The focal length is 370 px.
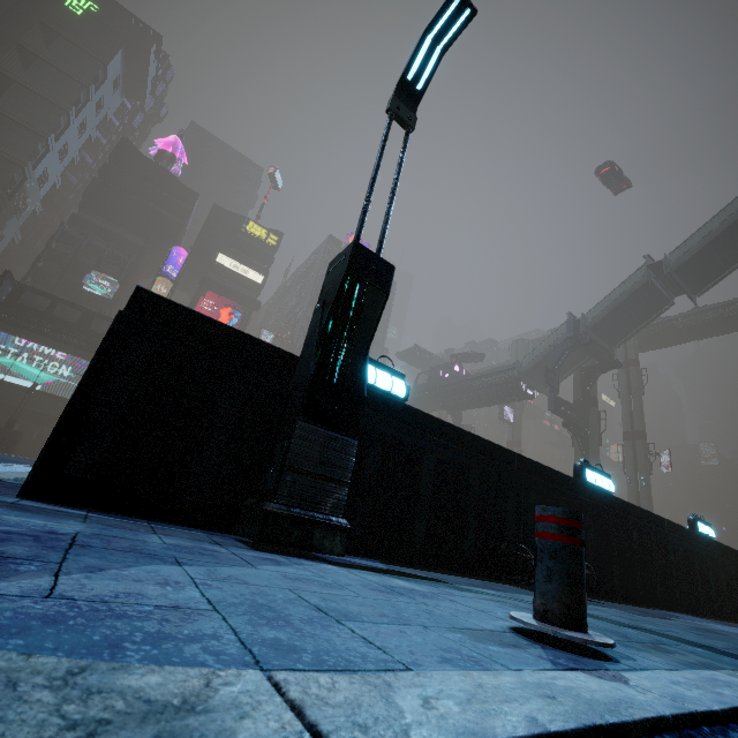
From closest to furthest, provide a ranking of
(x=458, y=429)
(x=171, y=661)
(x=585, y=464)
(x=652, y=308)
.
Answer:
(x=171, y=661) < (x=458, y=429) < (x=585, y=464) < (x=652, y=308)

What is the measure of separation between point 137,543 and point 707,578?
43.2 feet

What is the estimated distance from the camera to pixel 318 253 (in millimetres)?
72625

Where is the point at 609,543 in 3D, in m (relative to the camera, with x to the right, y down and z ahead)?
(4.66, 3.38, 7.15)

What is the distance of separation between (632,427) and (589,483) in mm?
42659

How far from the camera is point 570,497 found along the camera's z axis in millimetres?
6738

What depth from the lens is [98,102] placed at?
6316 centimetres

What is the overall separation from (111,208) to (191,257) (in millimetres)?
11895

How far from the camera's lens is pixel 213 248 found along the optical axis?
58.4 meters

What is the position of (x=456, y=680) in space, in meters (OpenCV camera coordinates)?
(0.21, 0.74, 0.88)

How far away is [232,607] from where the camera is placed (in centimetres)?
117

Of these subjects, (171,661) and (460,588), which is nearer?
(171,661)

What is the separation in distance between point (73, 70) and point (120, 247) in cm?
3077

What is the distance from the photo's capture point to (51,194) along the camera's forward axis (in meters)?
70.5

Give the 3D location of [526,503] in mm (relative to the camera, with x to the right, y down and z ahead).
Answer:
(2556, 2182, 5992)

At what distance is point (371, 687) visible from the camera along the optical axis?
748 mm

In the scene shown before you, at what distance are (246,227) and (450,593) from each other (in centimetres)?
6828

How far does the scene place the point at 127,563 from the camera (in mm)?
1440

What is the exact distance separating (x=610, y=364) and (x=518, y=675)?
40.6 m

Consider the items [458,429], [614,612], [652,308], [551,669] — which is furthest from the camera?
[652,308]

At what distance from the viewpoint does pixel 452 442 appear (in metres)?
5.56

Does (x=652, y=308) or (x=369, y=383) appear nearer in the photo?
(x=369, y=383)

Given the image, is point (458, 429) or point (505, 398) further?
point (505, 398)
